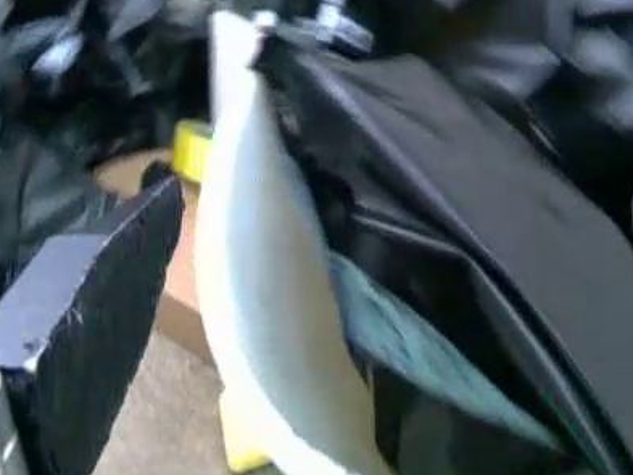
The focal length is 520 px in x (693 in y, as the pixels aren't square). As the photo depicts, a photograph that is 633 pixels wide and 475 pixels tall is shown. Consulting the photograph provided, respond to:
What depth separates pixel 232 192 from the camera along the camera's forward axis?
0.927 feet

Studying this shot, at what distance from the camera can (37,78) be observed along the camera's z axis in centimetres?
65.0

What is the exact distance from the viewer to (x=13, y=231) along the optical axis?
1.951 ft

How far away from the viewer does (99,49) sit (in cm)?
66.9

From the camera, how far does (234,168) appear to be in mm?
286

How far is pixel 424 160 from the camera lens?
194mm

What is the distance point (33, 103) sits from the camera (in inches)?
25.63

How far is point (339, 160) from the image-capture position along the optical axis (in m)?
0.221
